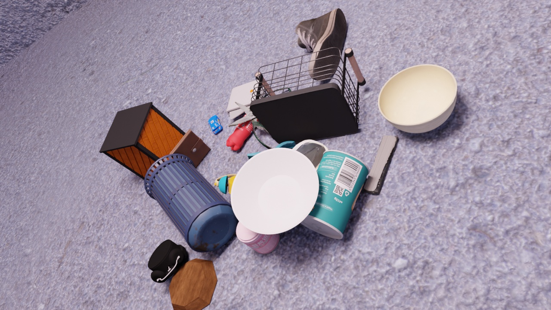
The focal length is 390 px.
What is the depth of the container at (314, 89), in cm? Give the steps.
Edges: (251, 95), (359, 95)
True size across the line of sight ≈ 24.6 cm
Size in the image = 359 − 251 = 108 px
Depth = focal length × true size / size in the image = 390 × 24.6 / 108 = 88.8 cm
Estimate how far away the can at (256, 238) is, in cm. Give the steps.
Edges: (235, 230), (277, 244)
True size across the line of sight ≈ 9.3 cm
Size in the image = √((277 − 235)² + (244 − 230)²) = 44 px
Depth = focal length × true size / size in the image = 390 × 9.3 / 44 = 82.4 cm
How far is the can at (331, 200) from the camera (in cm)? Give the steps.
Edges: (349, 154), (317, 232)
True size across the line of sight ≈ 16.6 cm
Size in the image = √((349 − 317)² + (232 − 154)²) = 84 px
Depth = focal length × true size / size in the image = 390 × 16.6 / 84 = 77.1 cm
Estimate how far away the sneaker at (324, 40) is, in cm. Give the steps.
Edges: (321, 15), (321, 80)
True size across the line of sight ≈ 17.3 cm
Size in the image = 80 − 15 = 65 px
Depth = focal length × true size / size in the image = 390 × 17.3 / 65 = 103.8 cm
